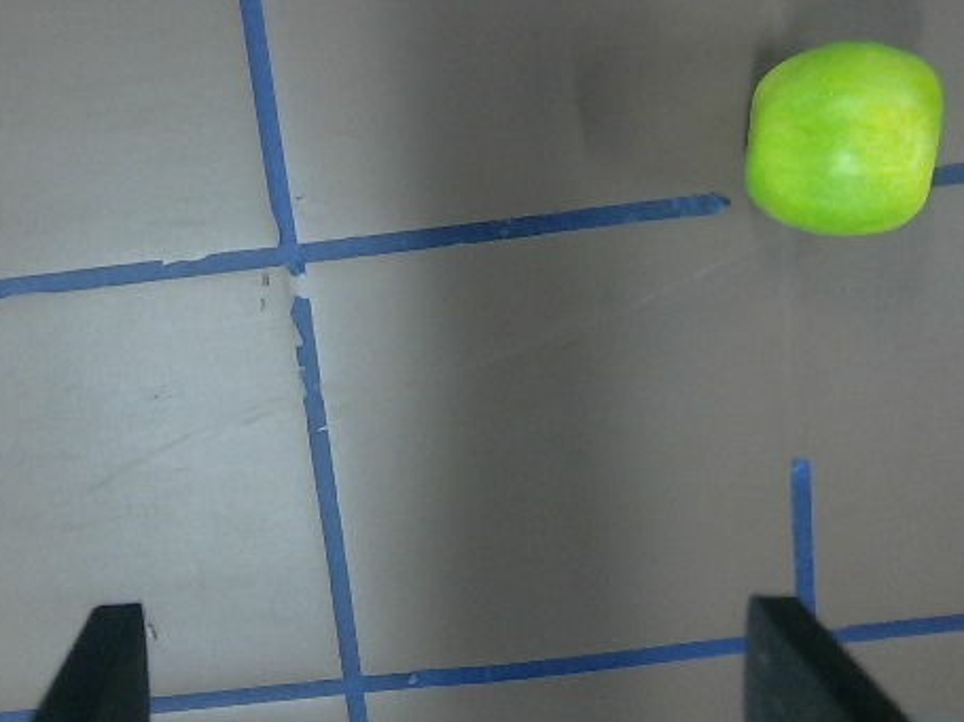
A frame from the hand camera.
L/R of the green apple at pixel [846, 117] w.r.t. gripper = Right
fingertips to the green apple at pixel [846, 117] along approach axis = 24.3 cm
the green apple at pixel [846, 117] up/down from approach axis (gripper frame) = Up: 9.1 cm
